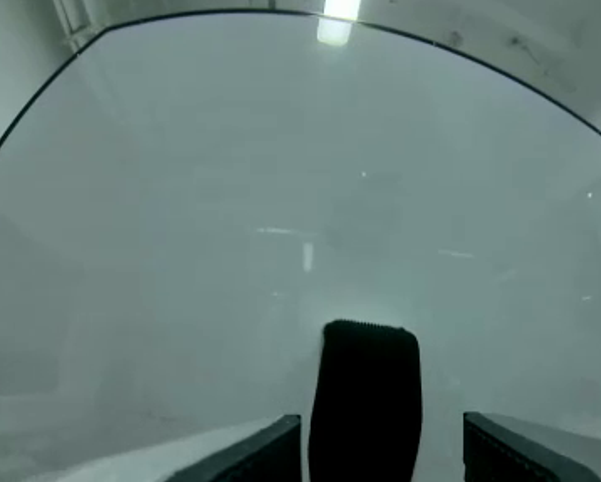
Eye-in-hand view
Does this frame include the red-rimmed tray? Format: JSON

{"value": false}

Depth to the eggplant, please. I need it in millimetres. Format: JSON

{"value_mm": null}

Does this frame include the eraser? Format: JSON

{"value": true}

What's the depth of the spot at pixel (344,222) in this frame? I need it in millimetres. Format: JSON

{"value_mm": 181}

